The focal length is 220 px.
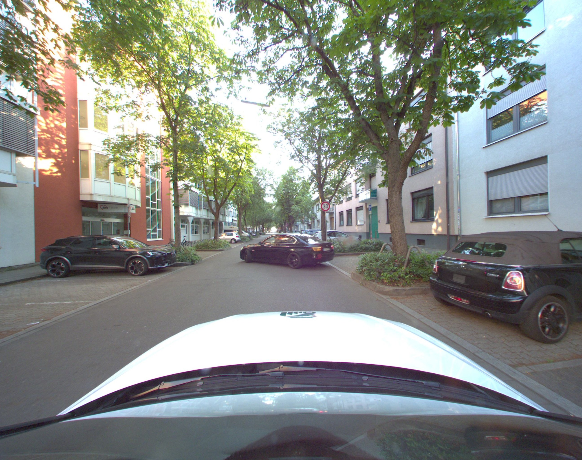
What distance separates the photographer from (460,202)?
34.6 ft

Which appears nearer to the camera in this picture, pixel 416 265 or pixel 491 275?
pixel 491 275

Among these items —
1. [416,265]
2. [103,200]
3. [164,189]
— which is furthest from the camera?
[164,189]

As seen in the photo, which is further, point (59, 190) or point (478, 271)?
point (59, 190)

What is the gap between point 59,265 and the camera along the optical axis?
8009mm

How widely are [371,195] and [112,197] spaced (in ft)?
61.5

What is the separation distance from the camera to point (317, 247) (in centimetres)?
859

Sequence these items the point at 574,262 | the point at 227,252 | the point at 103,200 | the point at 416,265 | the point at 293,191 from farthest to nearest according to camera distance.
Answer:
1. the point at 293,191
2. the point at 227,252
3. the point at 103,200
4. the point at 416,265
5. the point at 574,262

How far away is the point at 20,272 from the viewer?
851cm

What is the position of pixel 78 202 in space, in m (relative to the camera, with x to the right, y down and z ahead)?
(-12.21, -1.47, 12.25)

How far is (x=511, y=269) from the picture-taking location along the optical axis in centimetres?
299

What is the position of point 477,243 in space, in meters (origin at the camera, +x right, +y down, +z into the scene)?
(3.25, 0.27, 3.88)

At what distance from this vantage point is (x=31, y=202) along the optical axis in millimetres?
9652

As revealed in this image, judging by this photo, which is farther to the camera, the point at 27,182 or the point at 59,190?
the point at 59,190

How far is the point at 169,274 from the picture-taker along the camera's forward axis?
8.49 meters

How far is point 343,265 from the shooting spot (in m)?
9.20

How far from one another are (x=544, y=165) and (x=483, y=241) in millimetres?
6914

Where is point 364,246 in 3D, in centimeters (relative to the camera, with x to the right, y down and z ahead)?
(423, 104, 1321)

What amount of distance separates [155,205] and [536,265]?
88.6 feet

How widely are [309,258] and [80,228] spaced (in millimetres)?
13357

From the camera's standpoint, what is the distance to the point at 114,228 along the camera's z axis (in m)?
16.6

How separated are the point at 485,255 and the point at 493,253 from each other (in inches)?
4.1

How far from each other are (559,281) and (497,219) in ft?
25.1
